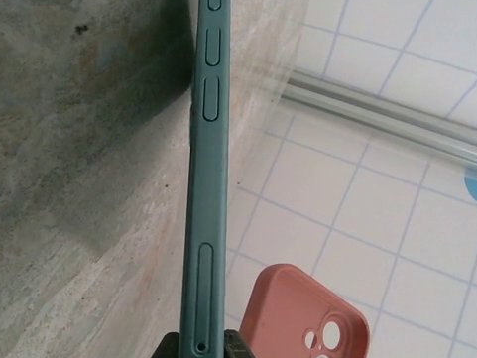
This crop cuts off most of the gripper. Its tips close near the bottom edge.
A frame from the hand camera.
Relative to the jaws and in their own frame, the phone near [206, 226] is 1 mm right, 35 mm up and 1 mm forward.
